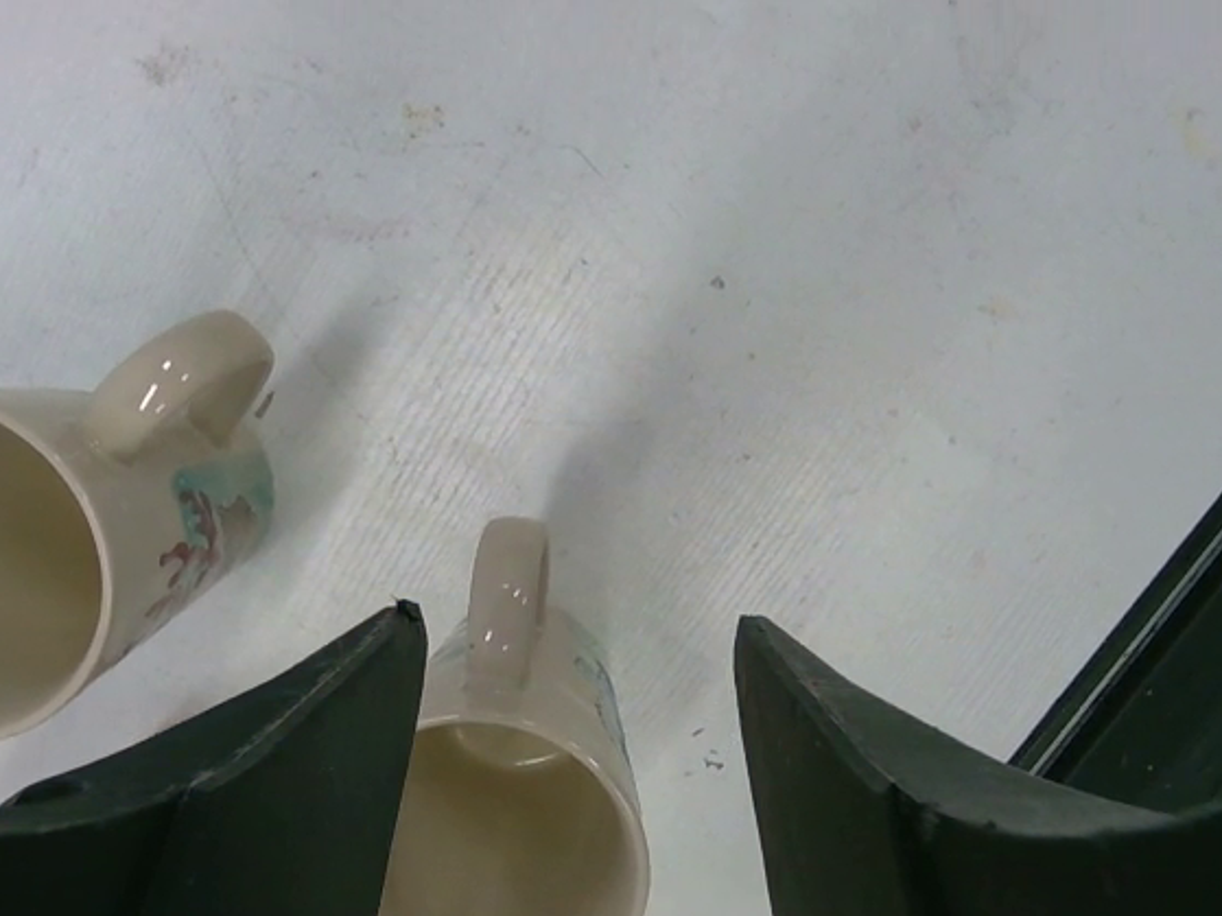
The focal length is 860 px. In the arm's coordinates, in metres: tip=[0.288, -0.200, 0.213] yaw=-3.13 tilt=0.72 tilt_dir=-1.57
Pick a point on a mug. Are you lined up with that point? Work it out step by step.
Mug: pixel (27, 611)
Going straight down, the gripper lands at: (593, 491)
Error right in the picture ≈ -0.185 m
Error up in the picture ≈ -0.032 m
Picture right, in the arm's axes = (cos(yaw), sin(yaw)) = (cos(-3.13), sin(-3.13)) = (-1.000, -0.012)
Picture up, in the arm's axes = (-sin(yaw), cos(yaw)) = (0.012, -1.000)
Move = error right * picture right + error up * picture up = -0.185 * (-1.000, -0.012) + (-0.032) * (0.012, -1.000) = (0.185, 0.034) m
Target = tip + move = (0.288, -0.200) + (0.185, 0.034) = (0.473, -0.166) m
Length of the move = sqrt(0.185^2 + 0.034^2) = 0.188 m
Lined up (within 0.02 m)? 0.188 >= 0.02, so no
